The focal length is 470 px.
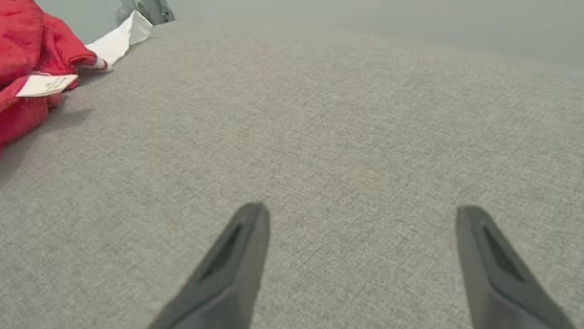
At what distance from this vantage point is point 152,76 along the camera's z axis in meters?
0.382

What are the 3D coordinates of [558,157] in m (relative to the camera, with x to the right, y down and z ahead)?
(0.123, -0.003, 0.205)

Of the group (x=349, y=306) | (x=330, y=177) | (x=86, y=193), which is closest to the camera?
(x=349, y=306)

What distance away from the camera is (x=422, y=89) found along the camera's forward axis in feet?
0.939

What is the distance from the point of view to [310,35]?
40.1 centimetres

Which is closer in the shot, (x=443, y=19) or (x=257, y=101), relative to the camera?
(x=257, y=101)

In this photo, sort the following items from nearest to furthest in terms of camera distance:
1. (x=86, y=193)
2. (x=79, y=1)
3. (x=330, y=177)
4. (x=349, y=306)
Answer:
(x=349, y=306) → (x=330, y=177) → (x=86, y=193) → (x=79, y=1)

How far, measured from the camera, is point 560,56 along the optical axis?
21.89 inches

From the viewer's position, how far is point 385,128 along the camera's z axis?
0.251m

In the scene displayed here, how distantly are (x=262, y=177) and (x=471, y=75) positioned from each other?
0.517 ft

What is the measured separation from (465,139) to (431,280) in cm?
9.3

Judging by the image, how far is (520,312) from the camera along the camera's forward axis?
0.240 feet

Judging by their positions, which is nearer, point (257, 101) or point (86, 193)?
point (86, 193)

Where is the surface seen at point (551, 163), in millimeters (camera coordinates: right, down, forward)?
(118, -1, 202)

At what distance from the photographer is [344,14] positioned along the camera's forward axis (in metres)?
0.762

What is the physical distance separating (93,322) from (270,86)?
0.187 m

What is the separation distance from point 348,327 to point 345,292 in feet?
0.049

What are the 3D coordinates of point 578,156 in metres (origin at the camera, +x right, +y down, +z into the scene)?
(0.132, -0.004, 0.203)

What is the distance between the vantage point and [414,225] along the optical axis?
0.188m

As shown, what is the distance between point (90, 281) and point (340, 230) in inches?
4.27

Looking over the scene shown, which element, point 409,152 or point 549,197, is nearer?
point 549,197

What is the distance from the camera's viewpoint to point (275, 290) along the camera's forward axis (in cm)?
17.8

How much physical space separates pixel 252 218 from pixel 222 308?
24mm
